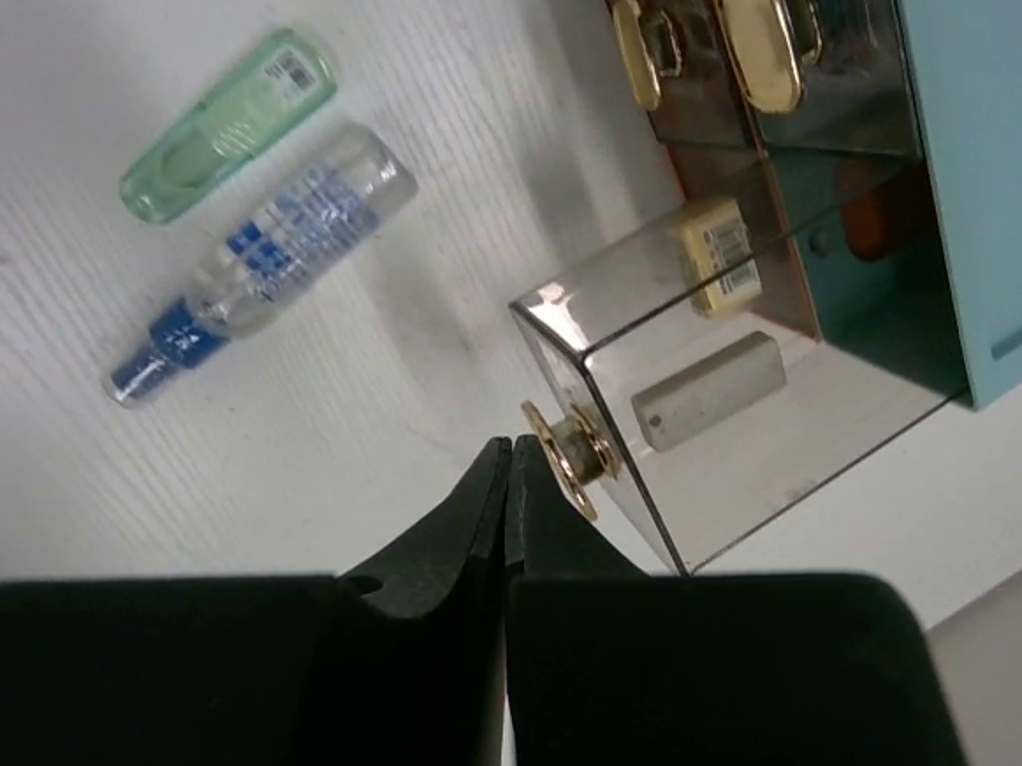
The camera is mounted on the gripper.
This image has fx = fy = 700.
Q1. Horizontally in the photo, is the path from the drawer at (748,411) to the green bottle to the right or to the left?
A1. left

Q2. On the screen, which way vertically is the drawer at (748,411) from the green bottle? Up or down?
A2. down

